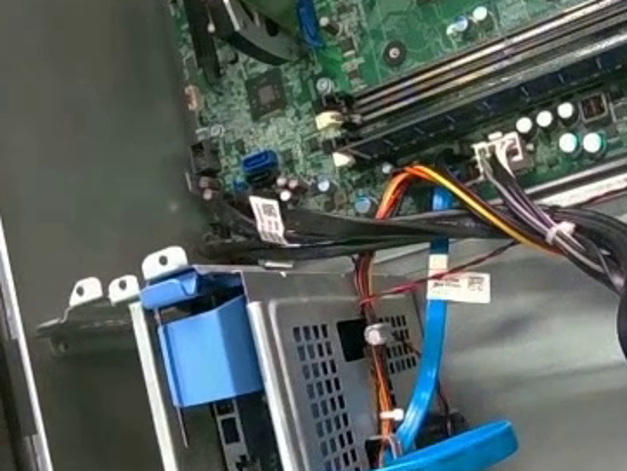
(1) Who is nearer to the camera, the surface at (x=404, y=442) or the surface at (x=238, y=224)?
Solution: The surface at (x=404, y=442) is the nearer one.
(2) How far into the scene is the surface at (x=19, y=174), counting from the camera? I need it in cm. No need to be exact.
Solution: 26 cm or so.
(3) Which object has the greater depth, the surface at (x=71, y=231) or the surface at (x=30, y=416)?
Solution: It would be the surface at (x=71, y=231).
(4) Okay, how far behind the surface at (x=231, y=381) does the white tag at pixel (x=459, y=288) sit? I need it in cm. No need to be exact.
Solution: Around 7 cm, I think.
